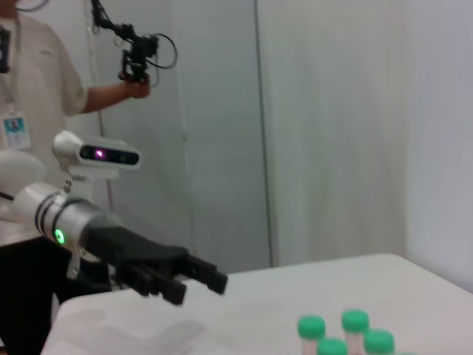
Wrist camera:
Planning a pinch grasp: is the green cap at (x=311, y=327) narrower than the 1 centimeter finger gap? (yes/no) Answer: No.
